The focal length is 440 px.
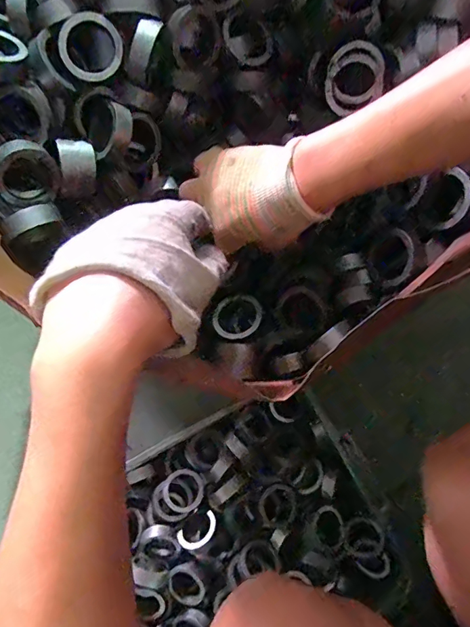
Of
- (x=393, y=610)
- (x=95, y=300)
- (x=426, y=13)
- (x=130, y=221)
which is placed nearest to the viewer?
(x=95, y=300)

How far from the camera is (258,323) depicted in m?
0.449

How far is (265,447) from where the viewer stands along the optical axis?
1.942ft

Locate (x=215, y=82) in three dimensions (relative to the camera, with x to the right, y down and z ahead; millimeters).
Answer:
(-19, -222, 424)

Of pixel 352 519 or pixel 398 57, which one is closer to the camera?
pixel 398 57

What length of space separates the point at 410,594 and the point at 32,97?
65.9 cm

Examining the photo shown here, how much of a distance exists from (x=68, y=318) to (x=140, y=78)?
0.282 m

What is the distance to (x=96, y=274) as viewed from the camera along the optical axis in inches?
8.52

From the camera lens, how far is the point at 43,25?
373 mm

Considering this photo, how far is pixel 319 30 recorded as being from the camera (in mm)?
405

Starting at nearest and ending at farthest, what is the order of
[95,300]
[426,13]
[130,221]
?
[95,300] < [130,221] < [426,13]

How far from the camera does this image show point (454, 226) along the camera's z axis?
38.6 centimetres

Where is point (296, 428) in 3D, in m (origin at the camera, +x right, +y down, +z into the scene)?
(0.083, 0.153, 0.588)

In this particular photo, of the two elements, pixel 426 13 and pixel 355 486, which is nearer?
pixel 426 13

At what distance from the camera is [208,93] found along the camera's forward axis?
1.394 feet

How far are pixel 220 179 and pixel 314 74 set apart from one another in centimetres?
16.8

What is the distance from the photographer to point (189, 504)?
57.6 centimetres

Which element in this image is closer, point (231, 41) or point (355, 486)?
point (231, 41)

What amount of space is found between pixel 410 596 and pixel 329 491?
14.6cm

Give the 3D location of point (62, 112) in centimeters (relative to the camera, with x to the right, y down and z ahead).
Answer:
(-15.6, -18.1, 40.0)

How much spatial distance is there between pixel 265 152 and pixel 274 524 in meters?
0.464

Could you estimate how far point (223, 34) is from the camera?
40.2cm

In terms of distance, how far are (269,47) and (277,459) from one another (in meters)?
0.479
